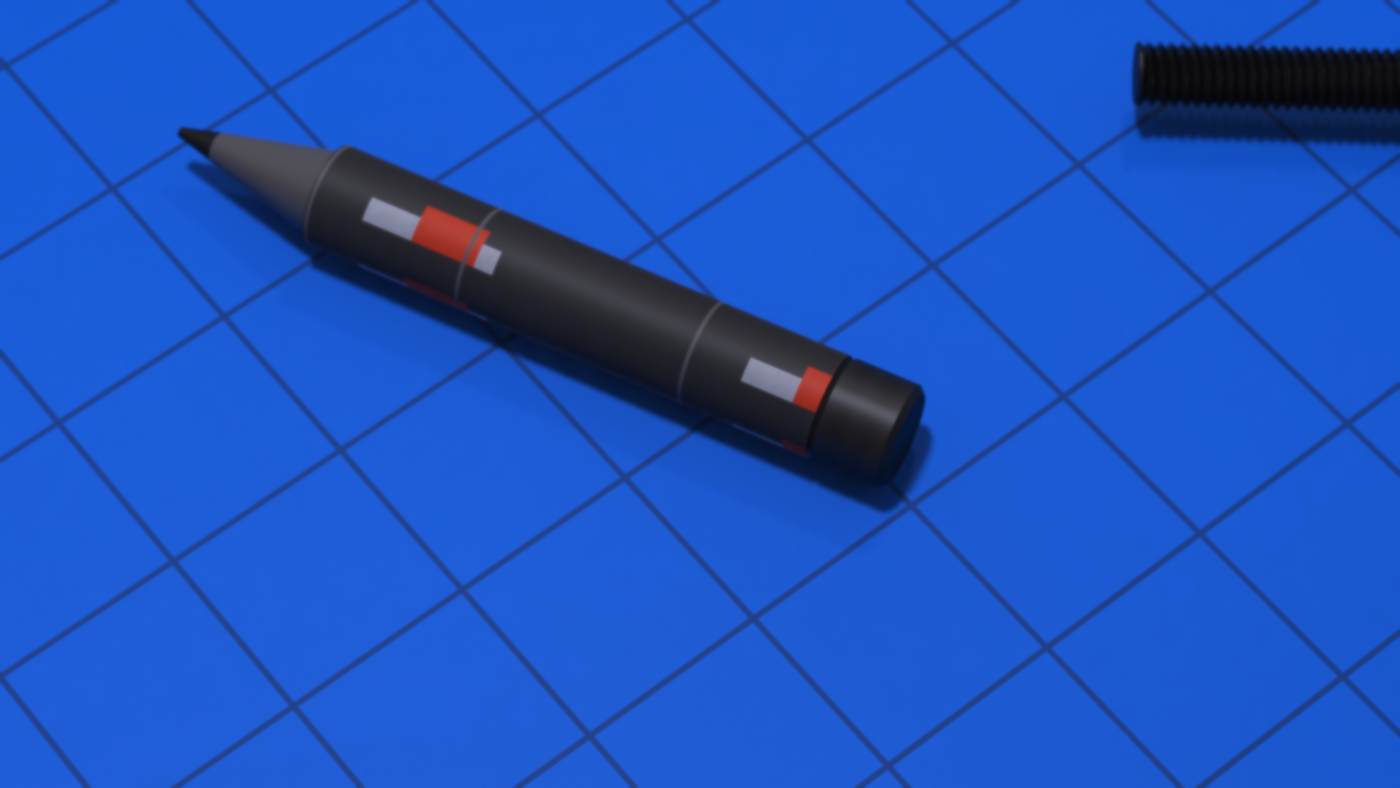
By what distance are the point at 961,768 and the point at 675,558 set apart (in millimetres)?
51

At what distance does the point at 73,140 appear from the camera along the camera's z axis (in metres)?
0.551

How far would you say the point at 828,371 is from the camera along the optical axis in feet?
1.682

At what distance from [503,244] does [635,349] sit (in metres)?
0.025

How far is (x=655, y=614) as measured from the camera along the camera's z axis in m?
0.510

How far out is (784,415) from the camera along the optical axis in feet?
1.683

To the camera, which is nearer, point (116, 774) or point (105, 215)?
point (116, 774)

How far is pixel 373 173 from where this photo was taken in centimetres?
53.0

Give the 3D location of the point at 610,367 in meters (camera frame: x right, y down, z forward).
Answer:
(-0.013, -0.004, 0.522)

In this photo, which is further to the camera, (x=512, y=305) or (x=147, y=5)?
(x=147, y=5)

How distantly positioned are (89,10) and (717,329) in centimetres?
11.8

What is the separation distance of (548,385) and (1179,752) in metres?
0.105

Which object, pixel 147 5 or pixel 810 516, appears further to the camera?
pixel 147 5

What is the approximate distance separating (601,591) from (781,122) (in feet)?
0.277

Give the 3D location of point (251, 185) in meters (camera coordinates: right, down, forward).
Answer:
(-0.066, -0.030, 0.537)

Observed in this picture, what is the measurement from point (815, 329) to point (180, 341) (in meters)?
0.092

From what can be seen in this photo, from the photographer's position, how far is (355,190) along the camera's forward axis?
528mm

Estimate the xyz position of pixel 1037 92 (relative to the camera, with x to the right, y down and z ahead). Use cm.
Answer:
(5.1, -4.6, 55.7)

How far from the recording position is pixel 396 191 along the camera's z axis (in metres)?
0.528

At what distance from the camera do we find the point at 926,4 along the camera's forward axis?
0.566m

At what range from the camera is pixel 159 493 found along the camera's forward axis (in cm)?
52.0
